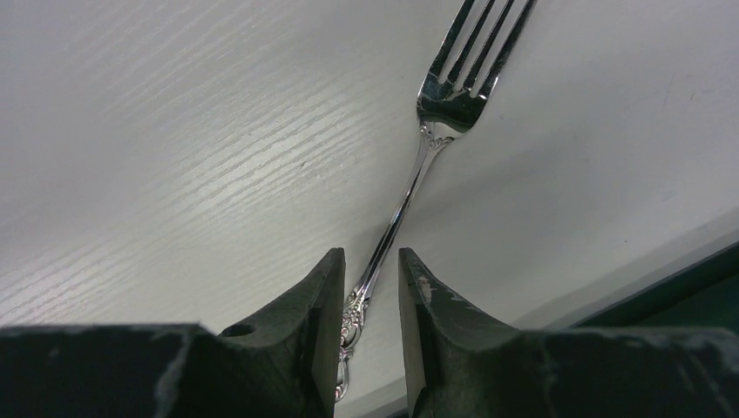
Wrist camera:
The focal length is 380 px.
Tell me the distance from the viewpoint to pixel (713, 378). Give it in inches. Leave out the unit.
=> 1.2
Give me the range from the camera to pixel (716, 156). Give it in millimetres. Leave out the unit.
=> 151
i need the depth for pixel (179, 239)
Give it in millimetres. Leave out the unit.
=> 166
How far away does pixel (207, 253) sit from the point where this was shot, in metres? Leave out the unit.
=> 0.167
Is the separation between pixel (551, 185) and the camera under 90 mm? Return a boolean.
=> False
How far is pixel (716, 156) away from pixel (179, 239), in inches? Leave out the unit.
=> 9.0
